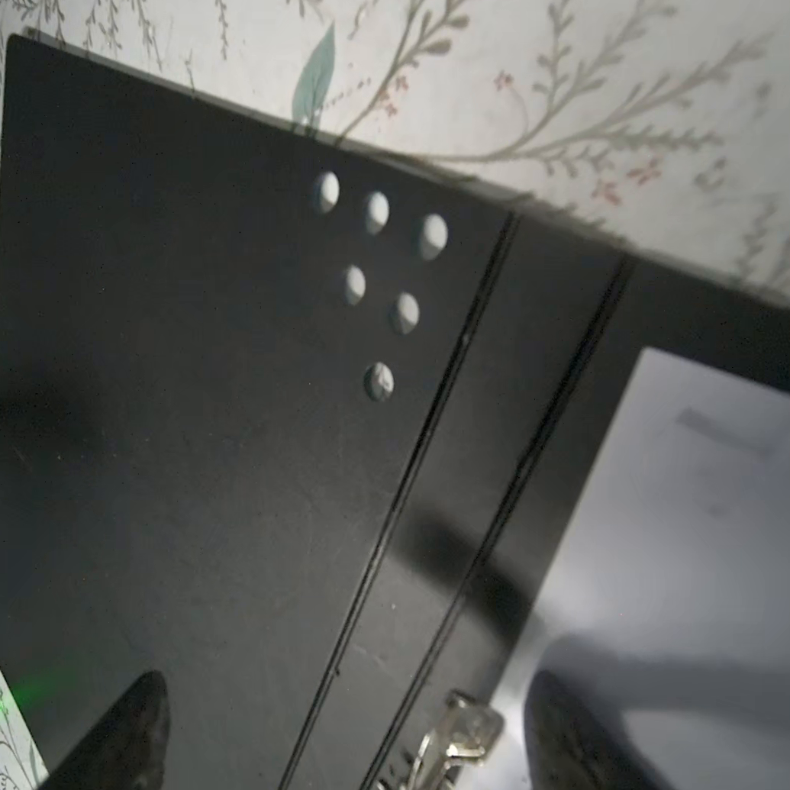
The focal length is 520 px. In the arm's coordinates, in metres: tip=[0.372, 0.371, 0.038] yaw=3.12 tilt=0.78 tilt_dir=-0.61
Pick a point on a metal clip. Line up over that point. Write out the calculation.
Metal clip: pixel (458, 743)
Spot straight below the gripper: (413, 647)
Offset right in the picture ≈ 0.011 m
Offset up in the picture ≈ -0.016 m
Picture right, in the arm's axes = (cos(yaw), sin(yaw)) = (cos(3.12), sin(3.12)) = (-1.000, 0.022)
Picture up, in the arm's axes = (-sin(yaw), cos(yaw)) = (-0.022, -1.000)
Move = offset right × picture right + offset up × picture up = 0.011 × (-1.000, 0.022) + (-0.016) × (-0.022, -1.000) = (-0.011, 0.016) m
Target = tip + move = (0.372, 0.371) + (-0.011, 0.016) = (0.361, 0.387) m
Distance to move = √((-0.011)² + 0.016²) = 0.019 m
Lined up before the move (within 0.02 m)? 0.019 < 0.02, so yes
